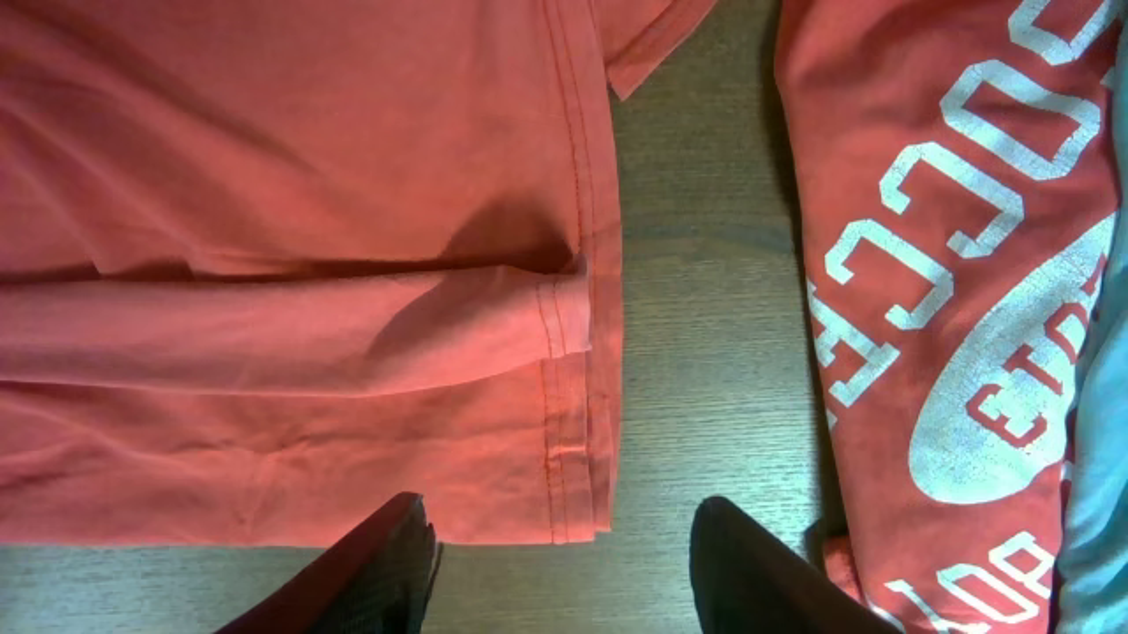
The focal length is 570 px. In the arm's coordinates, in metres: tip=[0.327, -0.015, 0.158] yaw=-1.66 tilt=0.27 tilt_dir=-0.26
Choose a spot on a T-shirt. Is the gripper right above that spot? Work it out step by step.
T-shirt: pixel (945, 94)
Where the gripper would land: (543, 338)
Offset right in the image ≈ 0.152 m
Offset up in the image ≈ 0.100 m
Image right, in the arm's axes = (cos(yaw), sin(yaw)) = (cos(-1.66), sin(-1.66)) = (-0.089, -0.996)
Image up, in the arm's axes = (-sin(yaw), cos(yaw)) = (0.996, -0.089)
Move = offset right × image right + offset up × image up = 0.152 × (-0.089, -0.996) + 0.100 × (0.996, -0.089) = (0.086, -0.160) m
New position = tip + move = (0.327, -0.015) + (0.086, -0.160) = (0.413, -0.175) m
Distance to move = √(0.086² + (-0.160)²) = 0.182 m
Lined up (within 0.02 m)? 0.182 ≥ 0.02, so no
